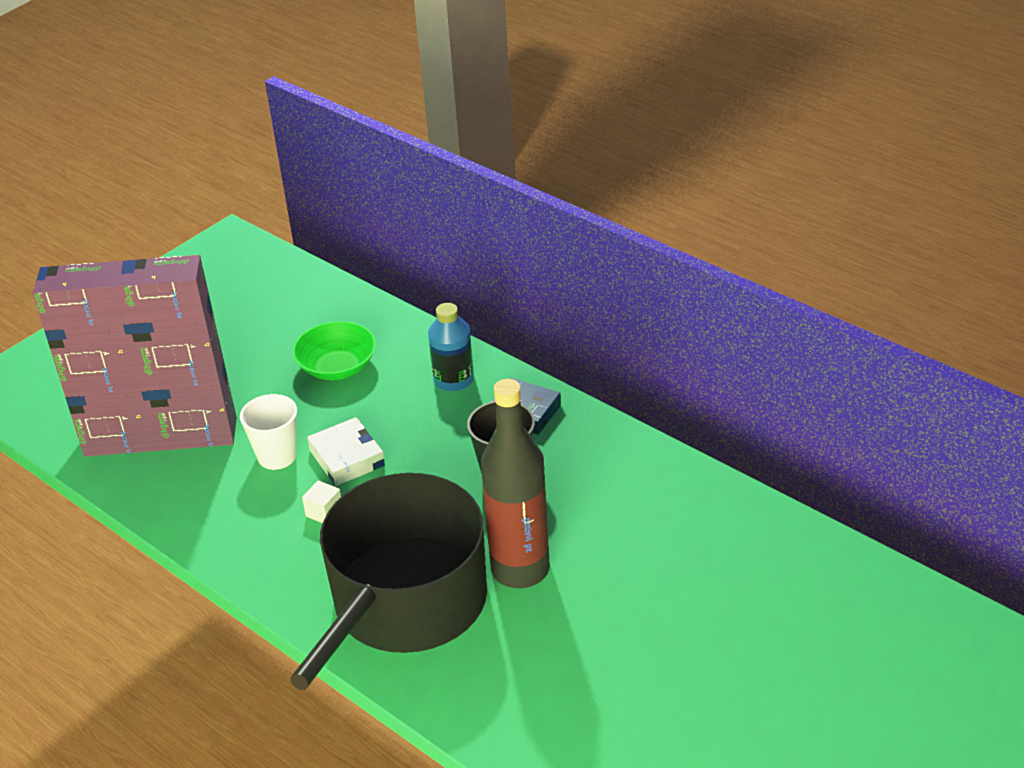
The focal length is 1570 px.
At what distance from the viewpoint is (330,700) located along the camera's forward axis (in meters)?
2.728

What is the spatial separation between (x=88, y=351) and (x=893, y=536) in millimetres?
1125

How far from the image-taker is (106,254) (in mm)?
3806

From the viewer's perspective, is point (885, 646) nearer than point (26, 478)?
Yes

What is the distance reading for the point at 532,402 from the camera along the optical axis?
221.0 cm

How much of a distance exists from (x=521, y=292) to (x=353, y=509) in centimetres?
59.6

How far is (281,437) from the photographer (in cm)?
212.7

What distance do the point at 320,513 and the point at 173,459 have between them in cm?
26.1

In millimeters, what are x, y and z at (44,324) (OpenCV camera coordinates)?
(-614, -78, 2059)

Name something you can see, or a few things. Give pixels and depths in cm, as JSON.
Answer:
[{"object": "bottle", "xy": [450, 349], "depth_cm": 222.8}, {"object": "box", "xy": [137, 354], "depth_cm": 210.0}]

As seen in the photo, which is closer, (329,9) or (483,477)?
(483,477)

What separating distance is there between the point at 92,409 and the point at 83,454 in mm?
87

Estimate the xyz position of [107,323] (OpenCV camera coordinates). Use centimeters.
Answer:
(-53.2, -8.0, 206.4)

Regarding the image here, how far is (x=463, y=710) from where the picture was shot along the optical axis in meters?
1.836

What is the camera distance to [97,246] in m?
3.834

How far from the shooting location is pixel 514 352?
254.6cm

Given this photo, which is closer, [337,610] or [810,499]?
[337,610]

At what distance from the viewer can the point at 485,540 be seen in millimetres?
2045
